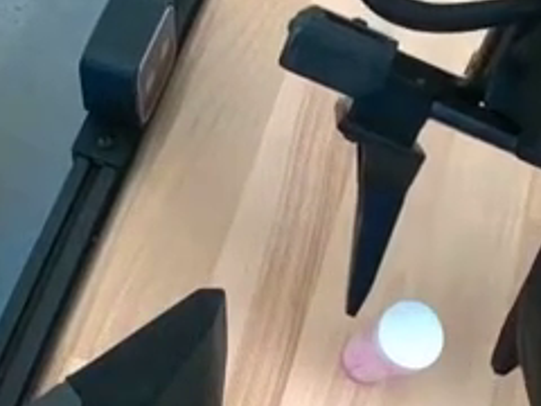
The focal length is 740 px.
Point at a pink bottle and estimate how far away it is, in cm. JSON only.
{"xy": [395, 348], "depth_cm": 27.5}
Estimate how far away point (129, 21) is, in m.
0.306
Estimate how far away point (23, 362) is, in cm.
30.2
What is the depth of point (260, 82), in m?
0.376
